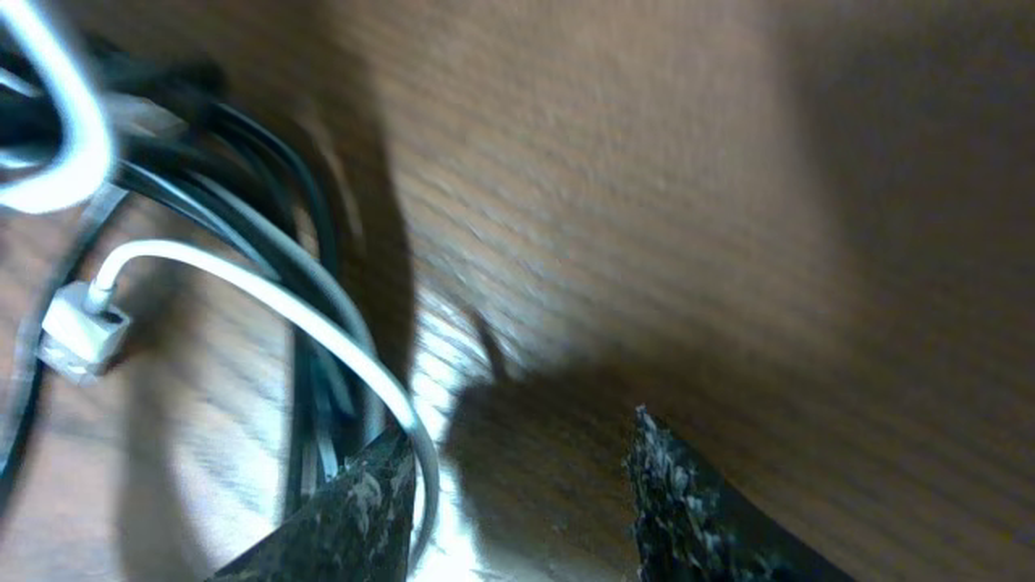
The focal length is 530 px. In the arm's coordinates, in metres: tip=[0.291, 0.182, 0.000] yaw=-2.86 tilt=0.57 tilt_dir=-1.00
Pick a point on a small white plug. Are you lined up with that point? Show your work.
Small white plug: at (84, 333)
Spot straight below the gripper: (520, 469)
Error right in the image ≈ -0.104 m
Error up in the image ≈ 0.026 m
Image right, in the arm's axes = (cos(yaw), sin(yaw)) = (cos(-2.86), sin(-2.86)) = (-0.961, -0.278)
Image up, in the arm's axes = (-sin(yaw), cos(yaw)) = (0.278, -0.961)
Move = error right × image right + error up × image up = -0.104 × (-0.961, -0.278) + 0.026 × (0.278, -0.961) = (0.107, 0.004) m
Target = tip + move = (0.291, 0.182) + (0.107, 0.004) = (0.398, 0.186) m
Distance to move = √(0.107² + 0.004²) = 0.107 m
Lined up (within 0.02 m)? 0.107 ≥ 0.02, so no
